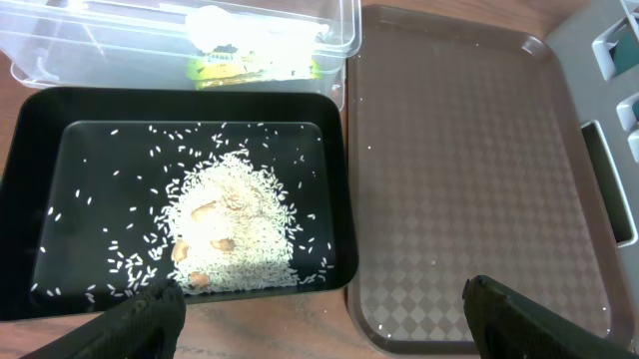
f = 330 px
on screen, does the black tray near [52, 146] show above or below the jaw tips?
above
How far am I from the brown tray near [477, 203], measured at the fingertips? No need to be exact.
31 centimeters
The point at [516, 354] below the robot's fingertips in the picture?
yep
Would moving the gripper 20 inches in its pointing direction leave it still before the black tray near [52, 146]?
nope
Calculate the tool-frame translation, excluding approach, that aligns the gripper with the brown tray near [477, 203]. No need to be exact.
right 17 centimeters, then down 11 centimeters
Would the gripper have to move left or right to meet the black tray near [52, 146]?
left
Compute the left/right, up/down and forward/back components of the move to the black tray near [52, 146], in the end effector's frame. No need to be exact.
left 24 centimeters, then down 3 centimeters, then forward 20 centimeters
